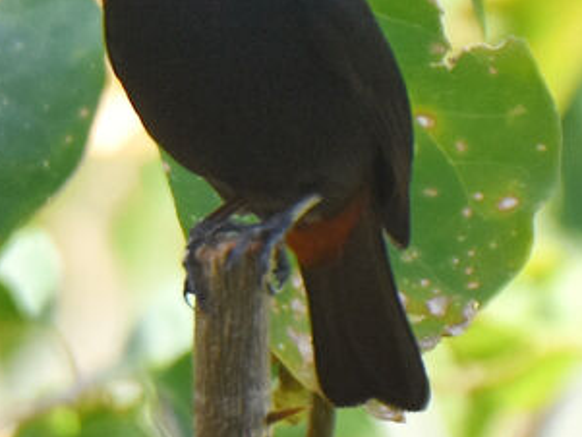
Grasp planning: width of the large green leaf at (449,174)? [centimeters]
7.5 cm
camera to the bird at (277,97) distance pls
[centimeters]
63.7 cm
